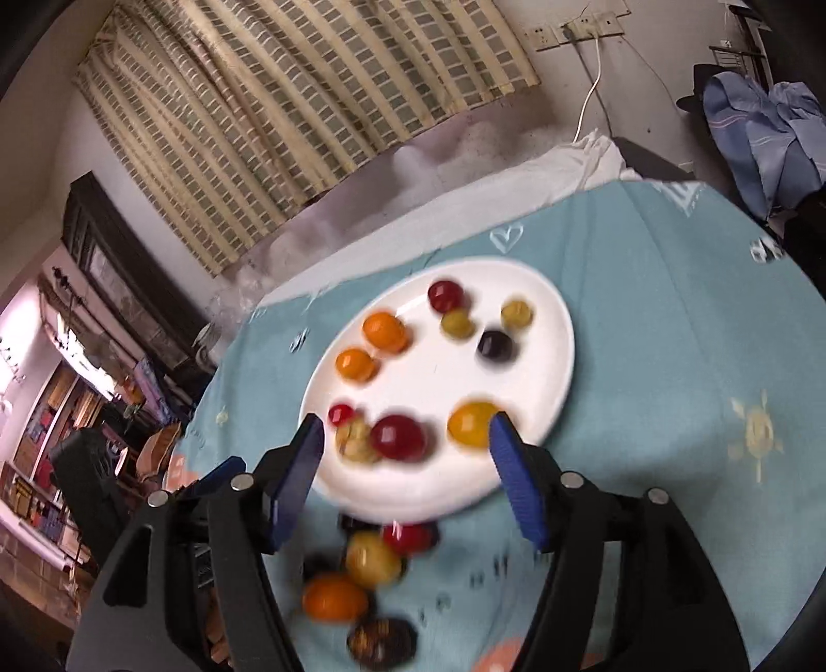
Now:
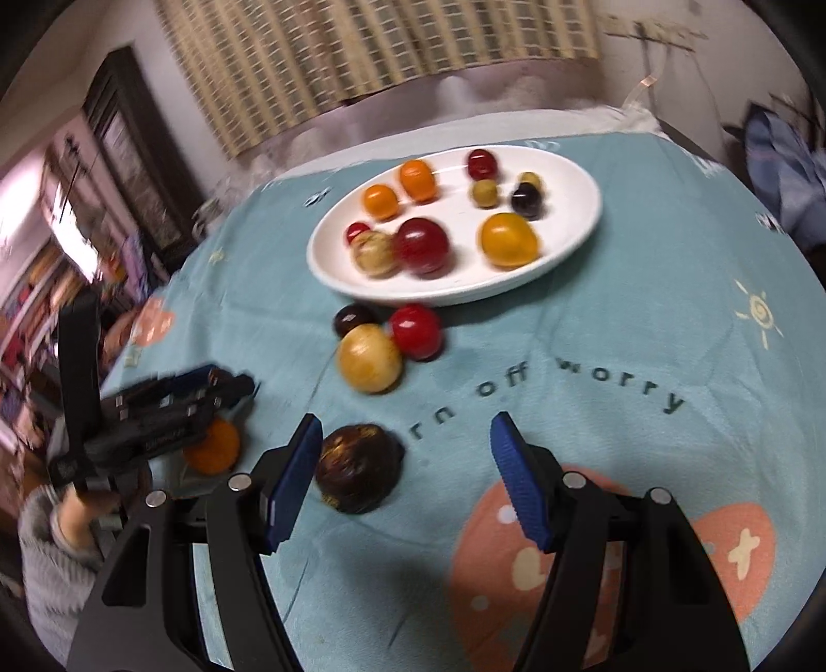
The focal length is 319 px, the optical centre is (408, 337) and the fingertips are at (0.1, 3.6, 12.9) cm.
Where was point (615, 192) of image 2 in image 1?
[591, 291]
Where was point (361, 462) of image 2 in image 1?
[381, 652]
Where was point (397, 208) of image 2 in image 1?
[374, 366]
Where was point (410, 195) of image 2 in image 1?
[383, 349]
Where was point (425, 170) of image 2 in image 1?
[389, 321]
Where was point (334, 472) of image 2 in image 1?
[364, 659]
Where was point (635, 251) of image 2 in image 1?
[619, 385]
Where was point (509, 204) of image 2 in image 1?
[480, 351]
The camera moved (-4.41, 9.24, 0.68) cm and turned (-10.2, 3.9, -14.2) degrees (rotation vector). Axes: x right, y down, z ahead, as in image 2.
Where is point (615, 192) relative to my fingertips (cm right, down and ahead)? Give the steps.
Match in image 1: (591, 291)
Lens distortion: too large to triangulate
Estimated depth ≈ 22.0 cm
Right of the camera ≈ 18.6 cm
Down from the camera ≈ -13.1 cm
Offset = (right, down, depth) - fingertips = (18.6, -13.1, 22.0) - (0.1, 3.6, 12.9) = (18.5, -16.7, 9.1) cm
Between the fingers? no
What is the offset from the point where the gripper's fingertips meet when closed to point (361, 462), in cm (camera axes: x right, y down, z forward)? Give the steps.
Match in image 1: (381, 652)
Lens distortion: too large to triangulate
Estimated depth ≈ 13.6 cm
Right of the camera ≈ -2.2 cm
Down from the camera ≈ 5.7 cm
Offset = (right, down, depth) - fingertips = (-2.2, 5.7, 13.6) - (0.1, 3.6, 12.9) = (-2.3, 2.1, 0.7) cm
Between the fingers? no
